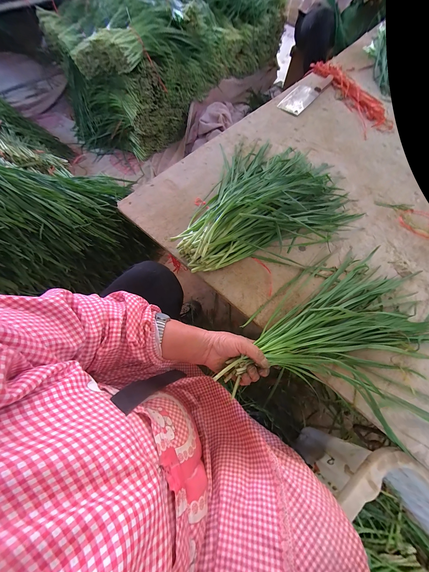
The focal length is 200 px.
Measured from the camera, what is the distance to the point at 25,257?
0.502m

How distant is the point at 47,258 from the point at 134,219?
0.933 ft

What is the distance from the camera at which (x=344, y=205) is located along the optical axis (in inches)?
21.39

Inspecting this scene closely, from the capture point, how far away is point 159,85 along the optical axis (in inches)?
33.67

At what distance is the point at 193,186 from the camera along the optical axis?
546mm

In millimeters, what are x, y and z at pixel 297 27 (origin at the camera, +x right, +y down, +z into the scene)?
(438, -1369, 1069)

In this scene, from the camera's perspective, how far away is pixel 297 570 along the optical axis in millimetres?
225

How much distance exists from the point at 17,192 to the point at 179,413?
0.655 meters

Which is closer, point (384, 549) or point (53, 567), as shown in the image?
point (53, 567)

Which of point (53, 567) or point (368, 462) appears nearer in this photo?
point (53, 567)

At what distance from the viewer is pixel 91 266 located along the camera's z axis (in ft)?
2.121

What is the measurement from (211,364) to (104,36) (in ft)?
3.727

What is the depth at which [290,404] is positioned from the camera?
69.2cm

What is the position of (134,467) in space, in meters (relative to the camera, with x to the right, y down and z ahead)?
(-0.064, 0.146, 0.162)

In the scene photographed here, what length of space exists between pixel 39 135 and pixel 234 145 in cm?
97.3

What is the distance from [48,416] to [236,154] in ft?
2.227

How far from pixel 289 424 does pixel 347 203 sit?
65.2cm

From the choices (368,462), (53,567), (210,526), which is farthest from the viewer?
(368,462)

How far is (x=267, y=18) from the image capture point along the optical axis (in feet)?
3.211

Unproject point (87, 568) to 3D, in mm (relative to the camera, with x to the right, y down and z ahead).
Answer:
(-72, 160, 114)

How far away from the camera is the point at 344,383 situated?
371 mm

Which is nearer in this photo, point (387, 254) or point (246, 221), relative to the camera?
point (246, 221)

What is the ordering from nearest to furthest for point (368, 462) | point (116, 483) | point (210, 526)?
point (116, 483) < point (210, 526) < point (368, 462)
